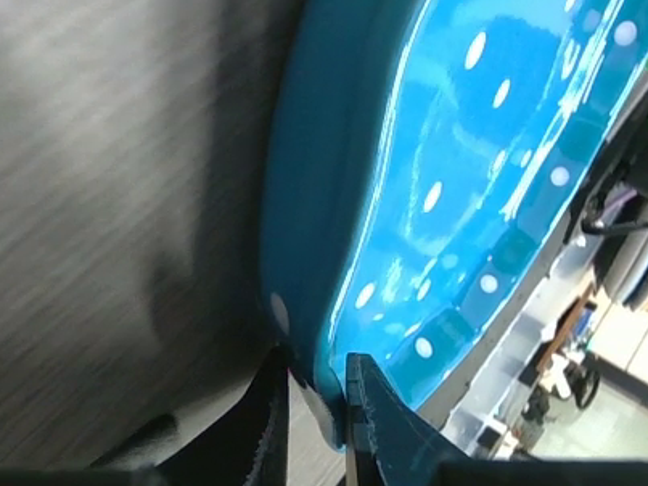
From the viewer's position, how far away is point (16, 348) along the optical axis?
0.080 metres

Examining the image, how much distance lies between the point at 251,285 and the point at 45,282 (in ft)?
0.162

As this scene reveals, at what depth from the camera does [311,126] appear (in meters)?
0.096

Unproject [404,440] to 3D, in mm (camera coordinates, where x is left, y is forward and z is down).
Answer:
(-11, 88, 28)

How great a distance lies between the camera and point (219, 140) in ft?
0.309

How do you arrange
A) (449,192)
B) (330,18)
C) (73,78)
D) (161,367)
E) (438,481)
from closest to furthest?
1. (438,481)
2. (73,78)
3. (330,18)
4. (161,367)
5. (449,192)

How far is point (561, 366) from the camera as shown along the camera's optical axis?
2.932 meters

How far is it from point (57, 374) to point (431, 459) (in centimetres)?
5.3

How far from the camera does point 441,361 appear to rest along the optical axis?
0.681 feet

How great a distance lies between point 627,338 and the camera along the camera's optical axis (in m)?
4.152

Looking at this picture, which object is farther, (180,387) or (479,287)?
(479,287)

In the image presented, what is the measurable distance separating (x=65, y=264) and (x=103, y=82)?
0.077 ft

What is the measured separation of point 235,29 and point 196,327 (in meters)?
0.054

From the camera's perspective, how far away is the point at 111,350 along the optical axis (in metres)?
0.097

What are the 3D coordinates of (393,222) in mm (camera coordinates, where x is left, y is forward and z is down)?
(-18, 161, -5)

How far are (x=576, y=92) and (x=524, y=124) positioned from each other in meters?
0.038

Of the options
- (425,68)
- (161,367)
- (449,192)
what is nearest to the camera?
(161,367)

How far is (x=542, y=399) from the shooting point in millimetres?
3305

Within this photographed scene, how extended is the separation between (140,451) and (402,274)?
0.091 m

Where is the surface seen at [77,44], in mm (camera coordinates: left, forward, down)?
(26, 67, -21)

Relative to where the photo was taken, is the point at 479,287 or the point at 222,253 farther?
the point at 479,287

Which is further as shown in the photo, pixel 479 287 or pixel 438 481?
pixel 479 287

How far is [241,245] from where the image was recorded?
0.374ft
